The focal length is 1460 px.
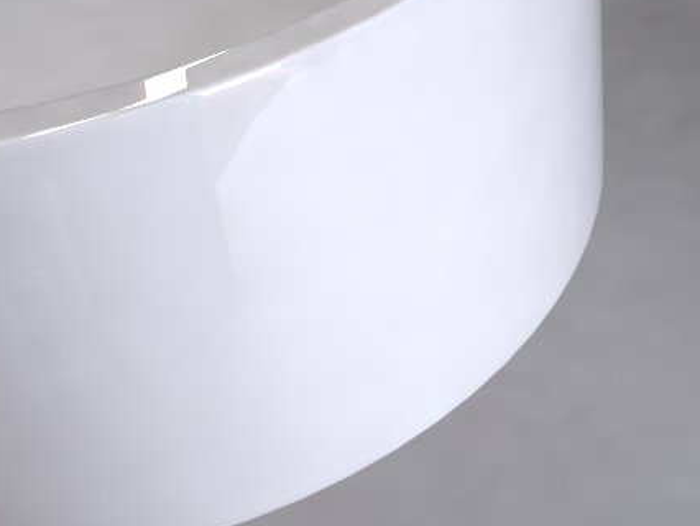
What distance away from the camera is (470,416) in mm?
1447

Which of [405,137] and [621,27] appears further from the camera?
[621,27]

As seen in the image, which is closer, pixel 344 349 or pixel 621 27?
pixel 344 349

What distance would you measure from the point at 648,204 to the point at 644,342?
224mm

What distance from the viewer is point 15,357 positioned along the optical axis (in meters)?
0.42

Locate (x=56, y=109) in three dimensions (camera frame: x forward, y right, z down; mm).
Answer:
(382, -74, -39)

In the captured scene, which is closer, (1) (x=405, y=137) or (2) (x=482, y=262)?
(1) (x=405, y=137)

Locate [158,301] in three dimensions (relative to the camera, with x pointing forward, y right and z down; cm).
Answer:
(42, -5, 1)

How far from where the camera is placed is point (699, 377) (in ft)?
4.74

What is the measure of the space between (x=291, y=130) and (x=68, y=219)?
0.21 feet

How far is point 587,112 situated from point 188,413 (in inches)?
7.4

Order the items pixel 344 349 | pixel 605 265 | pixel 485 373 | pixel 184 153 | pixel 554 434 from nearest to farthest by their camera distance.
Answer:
pixel 184 153
pixel 344 349
pixel 485 373
pixel 554 434
pixel 605 265

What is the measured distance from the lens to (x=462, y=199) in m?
0.46

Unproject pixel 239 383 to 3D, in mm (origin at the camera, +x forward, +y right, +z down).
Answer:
(446, -33, 36)

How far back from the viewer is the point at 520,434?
1419 mm

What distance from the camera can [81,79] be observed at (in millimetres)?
675

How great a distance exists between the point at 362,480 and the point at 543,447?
0.18 metres

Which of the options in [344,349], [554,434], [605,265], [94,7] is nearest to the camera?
[344,349]

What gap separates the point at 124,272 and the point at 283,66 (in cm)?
7

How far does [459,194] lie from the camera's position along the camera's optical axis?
0.46m

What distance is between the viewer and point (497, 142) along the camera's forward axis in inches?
18.2

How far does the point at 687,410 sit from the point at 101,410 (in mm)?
1061

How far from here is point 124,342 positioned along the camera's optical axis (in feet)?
1.39
